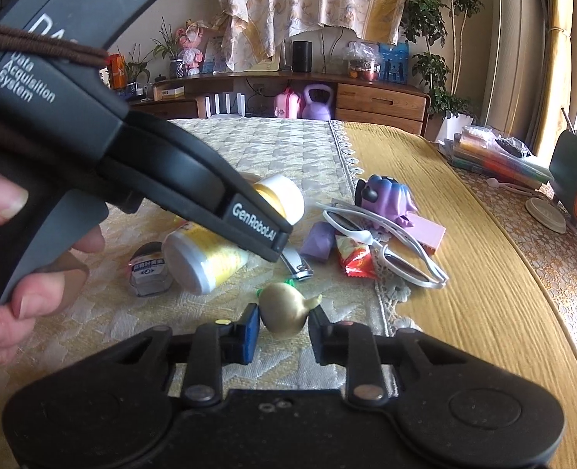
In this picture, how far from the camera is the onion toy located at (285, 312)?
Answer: 0.13 metres.
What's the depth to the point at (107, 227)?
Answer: 0.25 metres.
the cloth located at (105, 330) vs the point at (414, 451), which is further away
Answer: The cloth located at (105, 330).
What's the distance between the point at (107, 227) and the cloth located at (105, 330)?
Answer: 0.14 metres.
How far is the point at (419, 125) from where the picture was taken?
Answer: 1.39 metres.
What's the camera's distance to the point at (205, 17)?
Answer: 1.47 metres.
